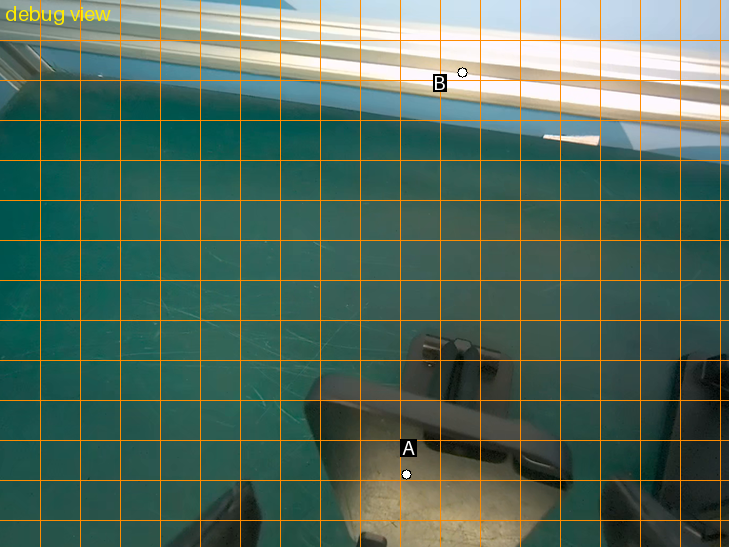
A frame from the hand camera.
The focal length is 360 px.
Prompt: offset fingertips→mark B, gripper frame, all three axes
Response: right by 2.9 centimeters, up by 11.4 centimeters, forward by 23.4 centimeters

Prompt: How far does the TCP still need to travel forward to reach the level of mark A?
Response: 1.3 centimeters

